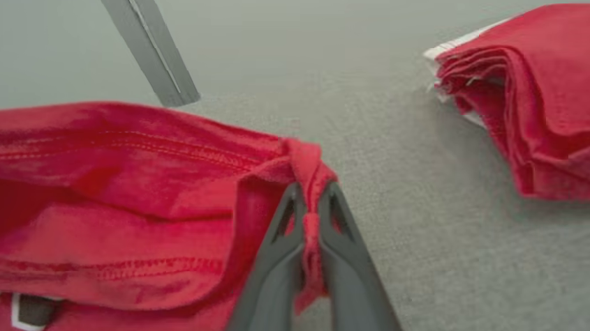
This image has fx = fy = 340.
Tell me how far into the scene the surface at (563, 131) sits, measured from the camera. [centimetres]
12.8
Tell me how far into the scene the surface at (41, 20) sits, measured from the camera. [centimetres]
55.0
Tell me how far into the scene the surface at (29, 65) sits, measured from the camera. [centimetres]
59.3
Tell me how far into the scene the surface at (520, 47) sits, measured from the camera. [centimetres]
14.7
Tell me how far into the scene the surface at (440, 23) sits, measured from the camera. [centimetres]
61.1
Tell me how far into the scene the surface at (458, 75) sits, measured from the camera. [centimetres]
19.1
